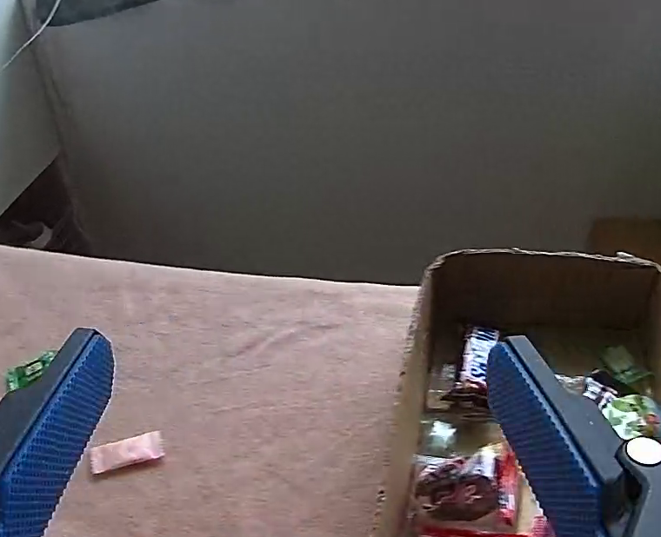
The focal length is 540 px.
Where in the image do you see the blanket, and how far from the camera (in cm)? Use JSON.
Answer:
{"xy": [250, 515], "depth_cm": 28.6}

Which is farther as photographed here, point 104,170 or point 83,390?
point 104,170

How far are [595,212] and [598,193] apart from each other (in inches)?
1.58

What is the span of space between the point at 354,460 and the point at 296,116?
1.972 ft

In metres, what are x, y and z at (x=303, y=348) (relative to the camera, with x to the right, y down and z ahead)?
(-0.019, 0.057, 0.380)

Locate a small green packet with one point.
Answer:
(30, 369)

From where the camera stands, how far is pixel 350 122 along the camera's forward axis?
791 mm

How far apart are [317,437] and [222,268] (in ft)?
2.46

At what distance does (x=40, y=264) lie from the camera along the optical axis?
1.517 feet

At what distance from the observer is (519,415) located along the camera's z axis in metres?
0.10

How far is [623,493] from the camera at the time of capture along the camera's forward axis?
0.232 feet

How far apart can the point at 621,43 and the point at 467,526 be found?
0.69m

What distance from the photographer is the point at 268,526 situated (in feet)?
0.92

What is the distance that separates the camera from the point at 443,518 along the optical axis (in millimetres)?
248

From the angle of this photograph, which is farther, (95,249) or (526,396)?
(95,249)

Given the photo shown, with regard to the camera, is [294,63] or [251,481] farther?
[294,63]

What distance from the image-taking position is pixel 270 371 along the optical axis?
0.37 m

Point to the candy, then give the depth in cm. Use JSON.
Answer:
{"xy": [128, 452], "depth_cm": 31.3}

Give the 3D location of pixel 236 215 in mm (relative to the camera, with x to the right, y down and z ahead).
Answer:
(-168, -93, 944)

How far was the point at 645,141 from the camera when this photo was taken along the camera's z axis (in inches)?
28.95
